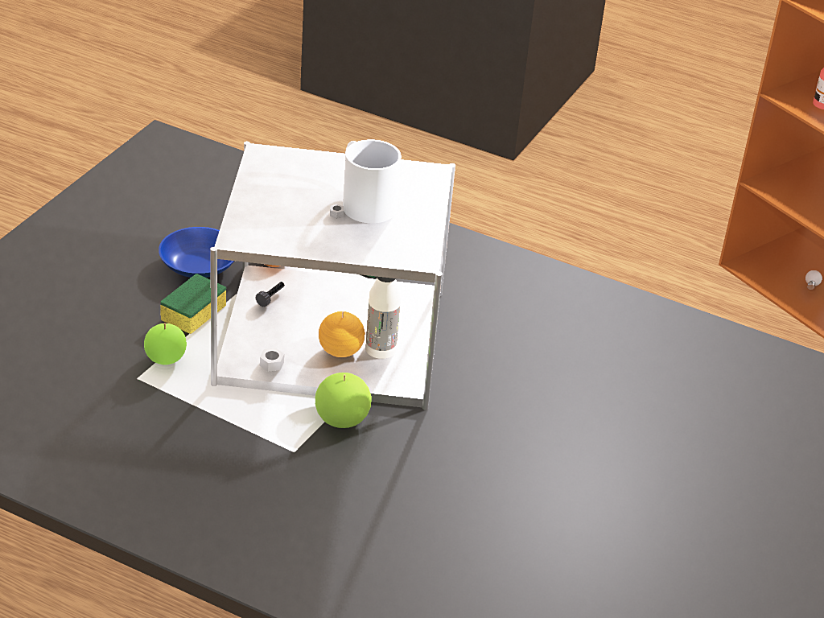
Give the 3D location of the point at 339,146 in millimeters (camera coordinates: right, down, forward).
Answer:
(-189, -426, 4356)

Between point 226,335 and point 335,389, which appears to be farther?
point 226,335

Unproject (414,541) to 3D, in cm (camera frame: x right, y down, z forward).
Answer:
(0.3, 31.1, 221.7)

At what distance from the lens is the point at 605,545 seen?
2237 millimetres

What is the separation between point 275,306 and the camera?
8.433ft

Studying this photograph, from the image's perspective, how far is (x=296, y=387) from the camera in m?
2.429

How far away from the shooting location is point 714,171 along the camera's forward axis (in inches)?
172.91

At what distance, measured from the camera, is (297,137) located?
4378 mm

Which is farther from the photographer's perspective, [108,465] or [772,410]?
[772,410]

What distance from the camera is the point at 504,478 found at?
2326 millimetres

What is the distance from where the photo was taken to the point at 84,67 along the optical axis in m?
4.585

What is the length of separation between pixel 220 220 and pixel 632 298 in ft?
2.283

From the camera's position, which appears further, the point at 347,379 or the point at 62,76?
the point at 62,76

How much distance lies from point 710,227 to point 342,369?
6.384ft

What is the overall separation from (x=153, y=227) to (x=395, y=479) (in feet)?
2.299

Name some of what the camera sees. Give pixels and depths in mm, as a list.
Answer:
- nut (336, 211): 2364 mm
- bottle (383, 318): 2441 mm

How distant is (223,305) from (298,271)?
14.2cm

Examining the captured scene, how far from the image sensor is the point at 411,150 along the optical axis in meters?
4.366
